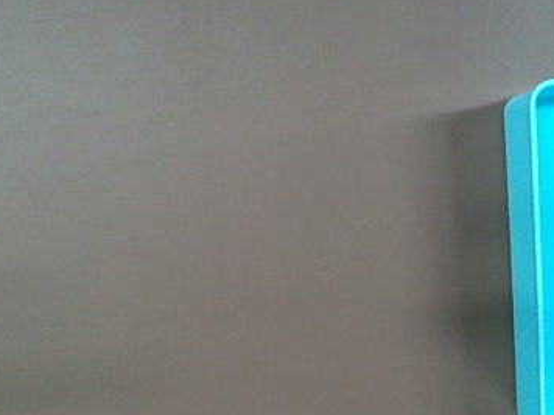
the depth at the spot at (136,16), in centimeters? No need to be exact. 52
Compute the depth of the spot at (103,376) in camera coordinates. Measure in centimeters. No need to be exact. 57
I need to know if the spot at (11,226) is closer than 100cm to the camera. Yes.
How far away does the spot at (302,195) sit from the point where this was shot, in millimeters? 531
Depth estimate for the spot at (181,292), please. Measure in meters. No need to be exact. 0.55
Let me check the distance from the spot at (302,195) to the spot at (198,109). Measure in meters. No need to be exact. 0.11
